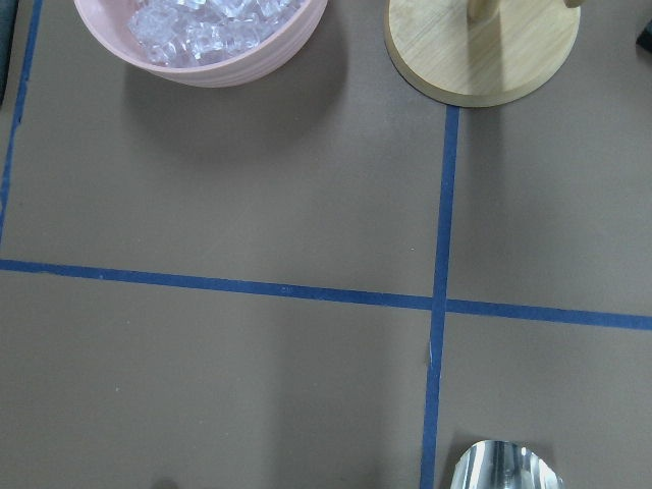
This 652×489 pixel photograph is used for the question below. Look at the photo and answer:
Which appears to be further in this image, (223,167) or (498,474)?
(223,167)

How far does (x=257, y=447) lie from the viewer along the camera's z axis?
37.4cm

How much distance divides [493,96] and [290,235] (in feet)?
0.64

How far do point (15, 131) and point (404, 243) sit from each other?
380 mm

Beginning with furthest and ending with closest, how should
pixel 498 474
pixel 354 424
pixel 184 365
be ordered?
pixel 184 365 → pixel 354 424 → pixel 498 474

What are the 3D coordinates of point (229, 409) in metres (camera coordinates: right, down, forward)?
(-0.079, 0.134, 0.381)

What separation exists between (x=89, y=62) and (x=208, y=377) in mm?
312

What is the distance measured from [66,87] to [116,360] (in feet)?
0.85

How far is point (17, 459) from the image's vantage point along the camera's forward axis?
407 millimetres

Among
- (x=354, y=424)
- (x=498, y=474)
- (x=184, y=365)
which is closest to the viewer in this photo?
(x=498, y=474)

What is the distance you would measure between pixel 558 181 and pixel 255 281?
0.25m

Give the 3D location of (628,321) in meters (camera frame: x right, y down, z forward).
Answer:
(0.218, 0.057, 0.340)

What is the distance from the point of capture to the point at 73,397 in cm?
40.5

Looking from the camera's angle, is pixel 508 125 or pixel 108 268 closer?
pixel 508 125

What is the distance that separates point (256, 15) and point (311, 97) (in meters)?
0.08

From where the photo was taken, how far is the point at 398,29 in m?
0.38

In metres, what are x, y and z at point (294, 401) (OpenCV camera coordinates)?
(-0.026, 0.126, 0.373)

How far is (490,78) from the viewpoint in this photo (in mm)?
367

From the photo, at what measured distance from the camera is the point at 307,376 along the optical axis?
37.4 centimetres

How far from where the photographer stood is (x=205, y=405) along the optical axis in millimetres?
385

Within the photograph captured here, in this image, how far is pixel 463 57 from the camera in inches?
14.62

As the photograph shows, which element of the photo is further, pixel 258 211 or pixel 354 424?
pixel 258 211

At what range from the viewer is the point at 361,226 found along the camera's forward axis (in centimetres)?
38.1
